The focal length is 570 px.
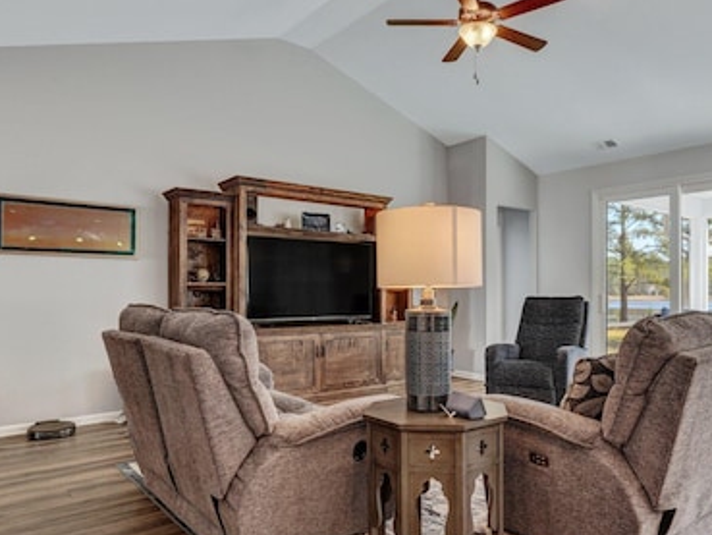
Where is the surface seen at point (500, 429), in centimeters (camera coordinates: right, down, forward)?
(51, 57, 194)

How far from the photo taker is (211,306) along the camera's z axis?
17.8 feet

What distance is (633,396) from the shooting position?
1.88 meters

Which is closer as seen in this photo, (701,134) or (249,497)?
(249,497)

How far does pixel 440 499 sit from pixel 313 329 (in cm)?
277

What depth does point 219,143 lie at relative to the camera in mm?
5544

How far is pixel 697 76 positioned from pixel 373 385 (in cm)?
405

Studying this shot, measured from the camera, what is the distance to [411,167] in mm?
6803

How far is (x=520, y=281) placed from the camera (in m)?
7.90

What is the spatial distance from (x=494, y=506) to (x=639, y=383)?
66 centimetres

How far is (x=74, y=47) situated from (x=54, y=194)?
117cm

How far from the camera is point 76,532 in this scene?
8.68ft

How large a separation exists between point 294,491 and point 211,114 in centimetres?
415

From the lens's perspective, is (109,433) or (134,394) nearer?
(134,394)

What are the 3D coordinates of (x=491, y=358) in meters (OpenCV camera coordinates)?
(1.14, 0.76, 4.67)

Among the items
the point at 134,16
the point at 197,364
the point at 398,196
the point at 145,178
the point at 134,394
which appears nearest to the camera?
the point at 197,364

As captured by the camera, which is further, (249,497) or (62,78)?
(62,78)

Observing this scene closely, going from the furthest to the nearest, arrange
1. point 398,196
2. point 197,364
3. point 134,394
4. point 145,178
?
1. point 398,196
2. point 145,178
3. point 134,394
4. point 197,364

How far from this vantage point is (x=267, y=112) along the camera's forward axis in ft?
19.1

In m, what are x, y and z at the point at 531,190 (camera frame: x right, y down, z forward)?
(2.25, -0.97, 7.09)

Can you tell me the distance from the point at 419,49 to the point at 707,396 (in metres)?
4.41

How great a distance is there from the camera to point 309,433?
2.13 meters

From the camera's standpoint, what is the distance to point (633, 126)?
5.51 metres
